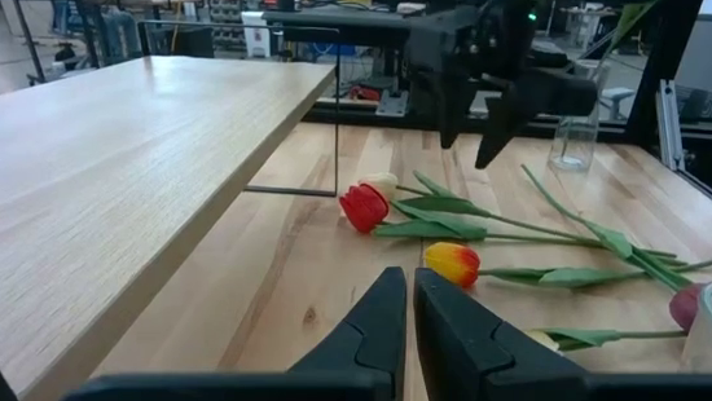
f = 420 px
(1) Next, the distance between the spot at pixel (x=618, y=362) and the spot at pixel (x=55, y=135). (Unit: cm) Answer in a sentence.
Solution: They're about 36.1 cm apart.
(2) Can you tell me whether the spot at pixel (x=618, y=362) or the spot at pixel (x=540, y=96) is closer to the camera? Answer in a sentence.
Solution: Pretty sure it's the spot at pixel (x=618, y=362).
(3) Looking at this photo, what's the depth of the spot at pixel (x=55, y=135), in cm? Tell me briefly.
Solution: Estimated at 21.6 cm.
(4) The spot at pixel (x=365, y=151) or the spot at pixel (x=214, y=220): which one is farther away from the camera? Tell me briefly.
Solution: Farther: the spot at pixel (x=365, y=151)
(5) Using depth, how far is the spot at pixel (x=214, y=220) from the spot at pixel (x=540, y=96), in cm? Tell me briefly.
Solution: About 26.0 cm, straight-line.
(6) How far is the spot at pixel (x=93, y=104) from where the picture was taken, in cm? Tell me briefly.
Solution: Roughly 27.1 cm.
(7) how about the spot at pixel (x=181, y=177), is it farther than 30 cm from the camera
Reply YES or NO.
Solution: NO
